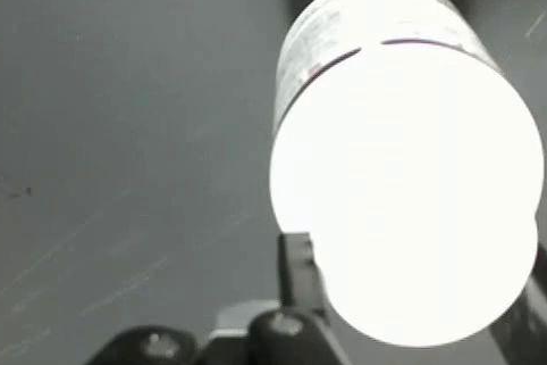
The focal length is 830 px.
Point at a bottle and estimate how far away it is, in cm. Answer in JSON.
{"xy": [406, 168], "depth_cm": 14.5}
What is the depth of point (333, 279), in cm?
15.1
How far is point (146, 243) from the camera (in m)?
0.313
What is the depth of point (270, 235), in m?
0.302
